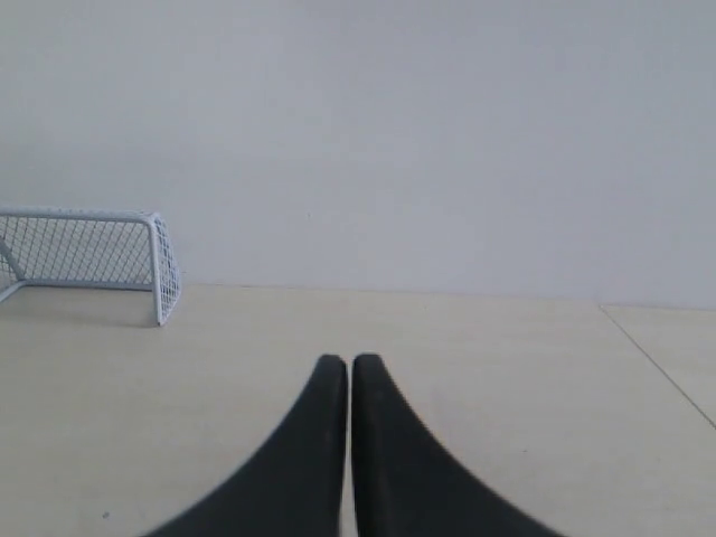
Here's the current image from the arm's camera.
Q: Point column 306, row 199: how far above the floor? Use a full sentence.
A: Relative to the floor, the height of point column 306, row 199 is 4.8 in.
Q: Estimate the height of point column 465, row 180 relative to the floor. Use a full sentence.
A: Relative to the floor, the height of point column 465, row 180 is 6.2 in.
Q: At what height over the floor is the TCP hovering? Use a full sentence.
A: To bring its tips level with the floor, the hand must descend 9.4 in.
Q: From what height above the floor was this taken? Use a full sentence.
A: The camera is 12.3 in above the floor.
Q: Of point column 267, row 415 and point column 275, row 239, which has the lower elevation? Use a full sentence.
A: Of point column 267, row 415 and point column 275, row 239, point column 267, row 415 is lower.
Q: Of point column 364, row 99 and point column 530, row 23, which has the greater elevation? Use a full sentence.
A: Of point column 364, row 99 and point column 530, row 23, point column 530, row 23 is higher.
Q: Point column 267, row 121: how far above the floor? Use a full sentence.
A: Relative to the floor, the height of point column 267, row 121 is 8.3 in.
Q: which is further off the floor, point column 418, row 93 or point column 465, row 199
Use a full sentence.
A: The one that's higher is point column 418, row 93.
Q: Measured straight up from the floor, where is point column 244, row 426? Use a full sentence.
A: Measured up from the floor, point column 244, row 426 is at 0.0 in.
